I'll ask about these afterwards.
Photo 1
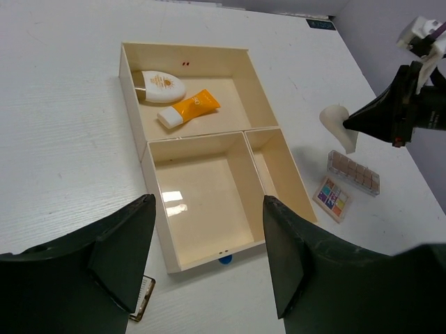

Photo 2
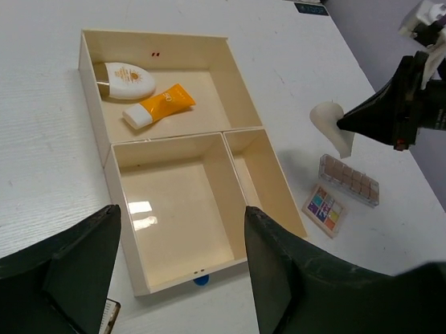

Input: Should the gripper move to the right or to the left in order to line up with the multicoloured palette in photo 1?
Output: Right
